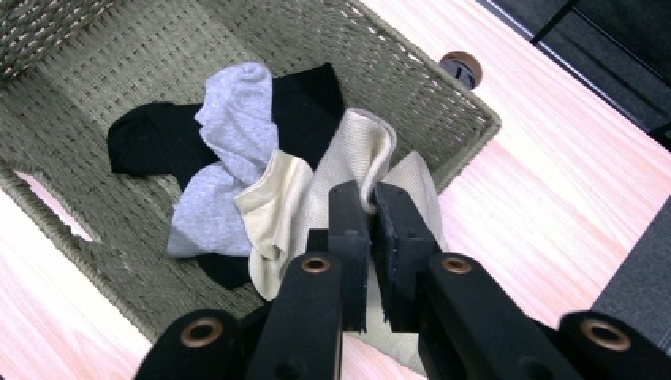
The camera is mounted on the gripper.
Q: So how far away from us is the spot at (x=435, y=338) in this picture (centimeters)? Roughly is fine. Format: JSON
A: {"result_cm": 7}
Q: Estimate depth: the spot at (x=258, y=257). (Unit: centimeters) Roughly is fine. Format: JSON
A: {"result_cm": 30}
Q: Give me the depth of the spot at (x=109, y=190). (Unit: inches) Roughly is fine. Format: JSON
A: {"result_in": 13}
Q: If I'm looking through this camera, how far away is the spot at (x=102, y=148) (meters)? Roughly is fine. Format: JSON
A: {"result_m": 0.34}
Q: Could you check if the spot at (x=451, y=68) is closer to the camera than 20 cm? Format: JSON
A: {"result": false}
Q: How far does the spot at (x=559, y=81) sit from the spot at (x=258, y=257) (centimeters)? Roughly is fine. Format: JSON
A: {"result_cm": 37}
